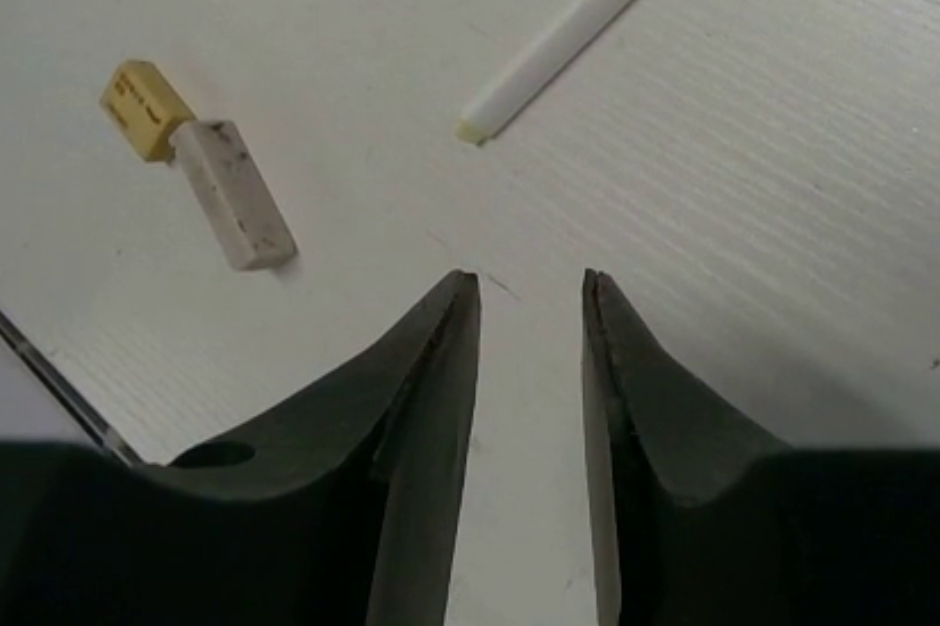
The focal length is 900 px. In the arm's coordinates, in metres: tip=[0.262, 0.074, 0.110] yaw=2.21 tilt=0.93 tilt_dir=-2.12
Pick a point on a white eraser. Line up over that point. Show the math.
White eraser: at (231, 190)
Going straight down, the gripper lands at: (710, 239)
Offset right in the picture ≈ -0.161 m
Offset up in the picture ≈ 0.009 m
Picture right, in the arm's axes = (cos(yaw), sin(yaw)) = (cos(2.21), sin(2.21)) = (-0.597, 0.803)
Picture up, in the arm's axes = (-sin(yaw), cos(yaw)) = (-0.803, -0.597)
Move = offset right * picture right + offset up * picture up = -0.161 * (-0.597, 0.803) + 0.009 * (-0.803, -0.597) = (0.089, -0.135) m
New position = tip + move = (0.262, 0.074) + (0.089, -0.135) = (0.351, -0.061) m
Distance to move = sqrt(0.089^2 + (-0.135)^2) = 0.162 m
Lined up before the move (within 0.02 m)? 0.162 >= 0.02, so no
